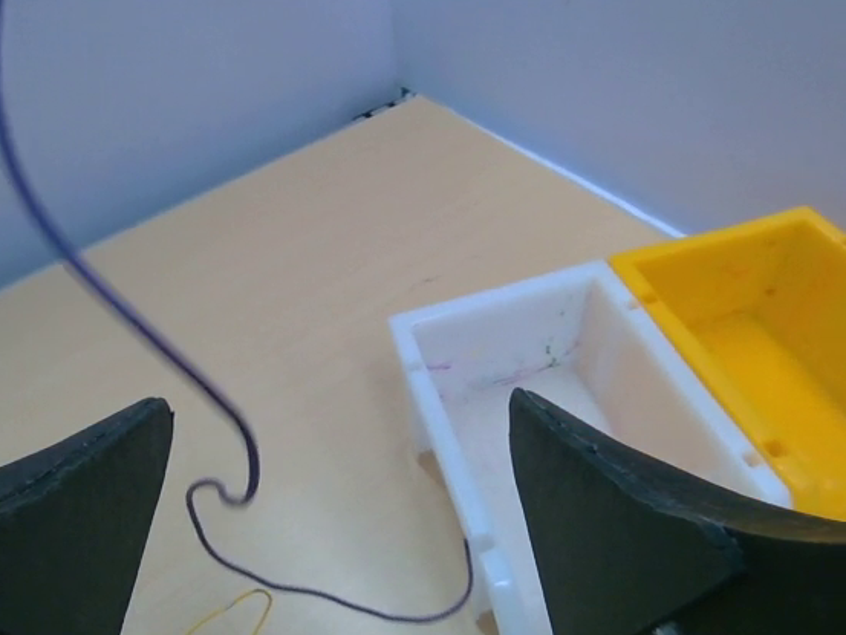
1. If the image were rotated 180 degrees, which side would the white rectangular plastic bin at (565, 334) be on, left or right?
left
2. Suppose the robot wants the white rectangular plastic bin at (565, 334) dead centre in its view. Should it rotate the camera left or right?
right
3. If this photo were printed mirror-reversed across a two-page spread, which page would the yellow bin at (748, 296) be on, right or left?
left
